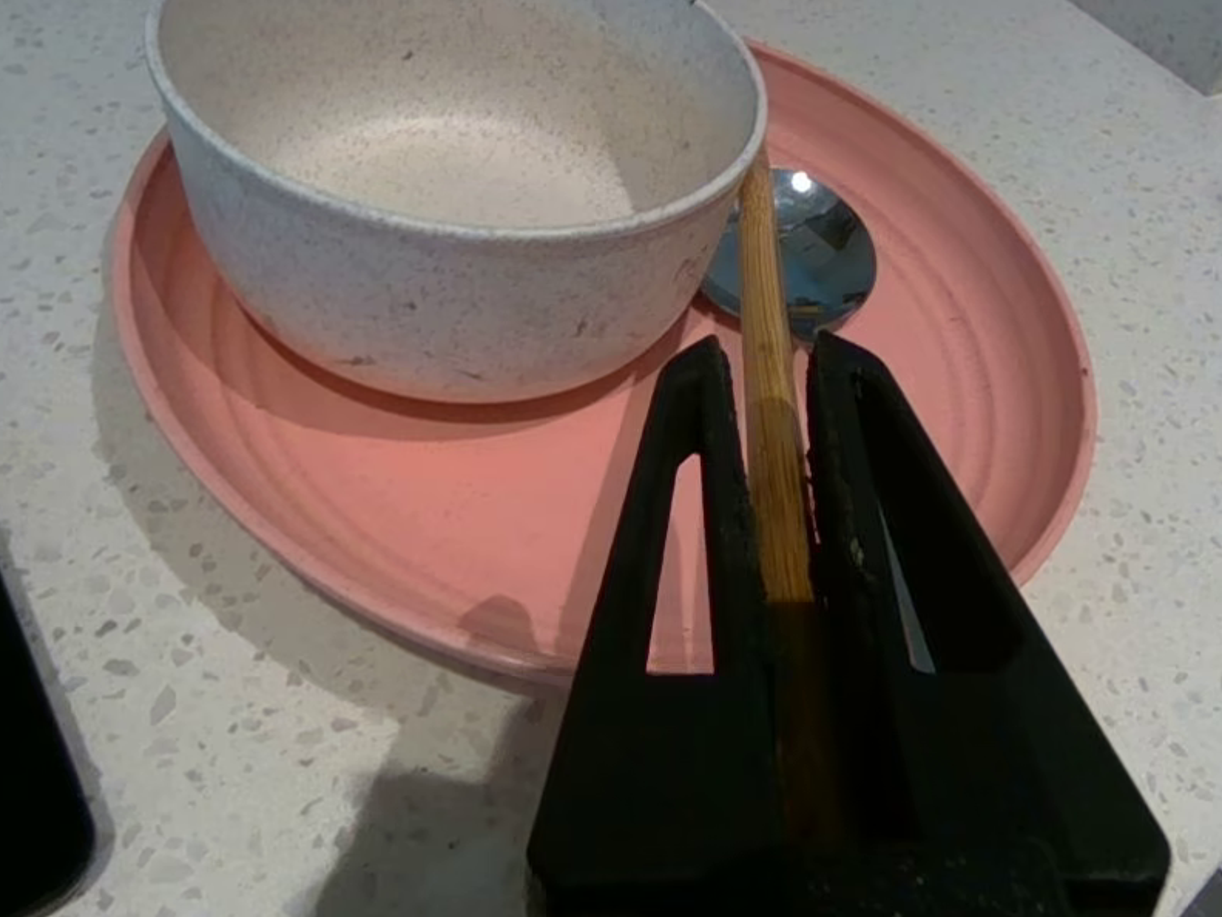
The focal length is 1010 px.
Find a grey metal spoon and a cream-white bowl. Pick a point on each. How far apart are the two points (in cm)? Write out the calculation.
Grey metal spoon: pixel (827, 258), depth ≈ 24.9 cm
Cream-white bowl: pixel (471, 104), depth ≈ 24.7 cm
Gap across the image ≈ 9.5 cm
Depth gap = 24.9 − 24.7 = 0.2 cm
Total distance = √(gap across the image² + depth gap²) = √(9.5² + 0.2²) = 9.5 cm
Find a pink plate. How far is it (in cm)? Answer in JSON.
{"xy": [437, 510], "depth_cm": 18.7}
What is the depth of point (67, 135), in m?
0.24
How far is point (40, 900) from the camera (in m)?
0.13
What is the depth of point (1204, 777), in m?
0.19
